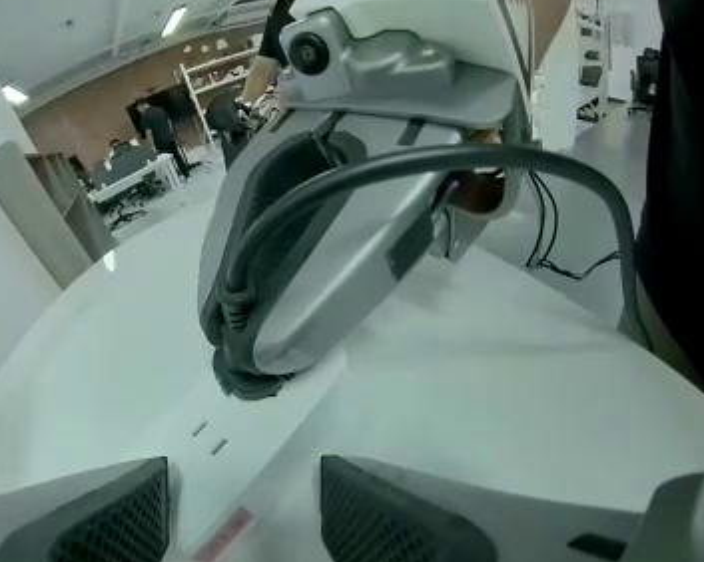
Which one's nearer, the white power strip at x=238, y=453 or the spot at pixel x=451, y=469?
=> the white power strip at x=238, y=453
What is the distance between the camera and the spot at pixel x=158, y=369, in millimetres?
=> 166 millimetres
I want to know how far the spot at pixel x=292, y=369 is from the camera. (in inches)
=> 4.5 inches
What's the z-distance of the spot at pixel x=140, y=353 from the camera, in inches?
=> 7.0 inches
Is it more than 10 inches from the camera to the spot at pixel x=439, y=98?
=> no
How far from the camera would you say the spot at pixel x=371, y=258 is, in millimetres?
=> 111 millimetres
